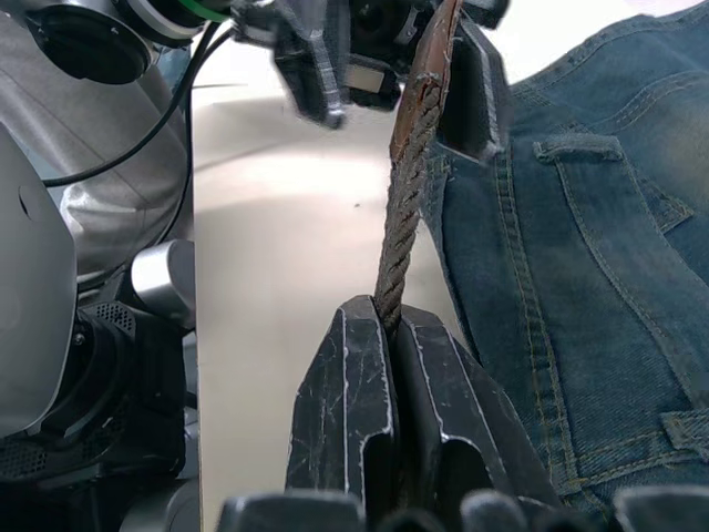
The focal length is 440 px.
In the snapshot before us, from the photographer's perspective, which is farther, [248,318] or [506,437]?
[248,318]

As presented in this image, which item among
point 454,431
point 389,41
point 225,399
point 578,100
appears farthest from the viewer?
point 578,100

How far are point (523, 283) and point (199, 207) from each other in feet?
0.702

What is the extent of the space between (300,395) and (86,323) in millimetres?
298

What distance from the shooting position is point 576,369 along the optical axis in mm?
194

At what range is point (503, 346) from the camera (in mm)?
206

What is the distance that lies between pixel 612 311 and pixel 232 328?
197 mm

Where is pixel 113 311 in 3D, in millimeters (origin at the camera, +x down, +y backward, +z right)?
(38, -352, -199)

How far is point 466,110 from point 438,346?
69mm

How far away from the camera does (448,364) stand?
68mm

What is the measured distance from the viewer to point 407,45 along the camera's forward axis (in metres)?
0.144

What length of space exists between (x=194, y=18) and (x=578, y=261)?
0.846ft

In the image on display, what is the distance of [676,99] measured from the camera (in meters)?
0.284

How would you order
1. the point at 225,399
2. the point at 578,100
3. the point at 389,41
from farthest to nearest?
the point at 578,100 → the point at 225,399 → the point at 389,41

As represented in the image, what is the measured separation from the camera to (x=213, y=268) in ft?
0.881

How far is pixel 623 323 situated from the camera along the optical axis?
20.3cm

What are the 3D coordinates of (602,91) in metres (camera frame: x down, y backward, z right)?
(-0.121, -0.299, 0.172)

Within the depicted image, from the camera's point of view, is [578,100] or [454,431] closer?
[454,431]

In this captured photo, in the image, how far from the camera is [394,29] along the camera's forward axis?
141mm

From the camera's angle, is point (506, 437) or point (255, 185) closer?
point (506, 437)

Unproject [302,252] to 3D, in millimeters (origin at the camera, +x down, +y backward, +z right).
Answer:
(-8, -266, -32)

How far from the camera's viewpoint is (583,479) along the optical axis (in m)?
0.170

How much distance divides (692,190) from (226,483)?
294mm
